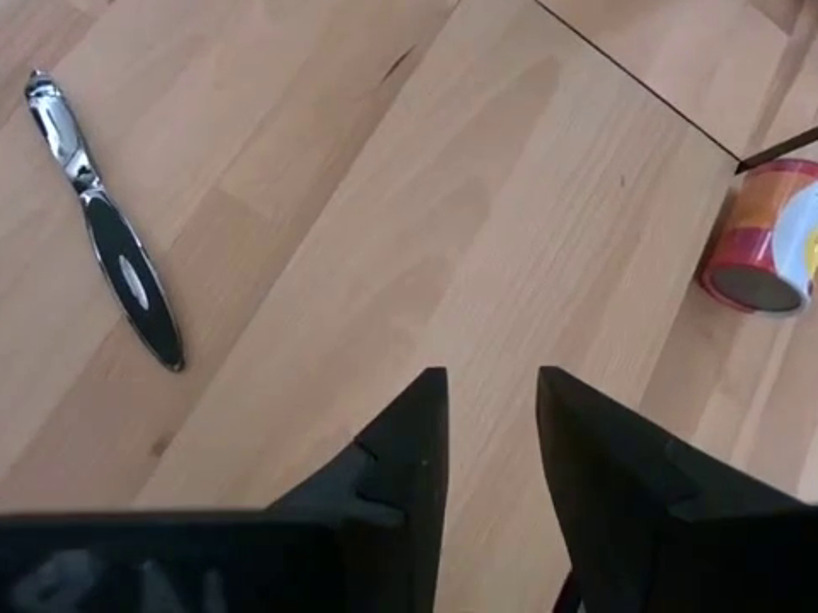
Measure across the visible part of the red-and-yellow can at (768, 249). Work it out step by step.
Real size ≈ 10.0 cm
Endpoints: (744, 309), (805, 161)
Apparent size = sqrt((805 - 744)^2 + (309 - 161)^2) = 160 px
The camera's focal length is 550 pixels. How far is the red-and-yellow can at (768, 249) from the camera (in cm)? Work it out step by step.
Distance = focal length * real size / apparent size = 550 * 10.0 / 160 = 34.4 cm
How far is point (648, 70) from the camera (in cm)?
39.1
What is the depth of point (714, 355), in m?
0.375
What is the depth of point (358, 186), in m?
0.269
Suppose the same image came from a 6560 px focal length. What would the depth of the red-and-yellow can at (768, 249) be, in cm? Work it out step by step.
Distance = focal length * real size / apparent size = 6560 * 10.0 / 160 = 410.0 cm
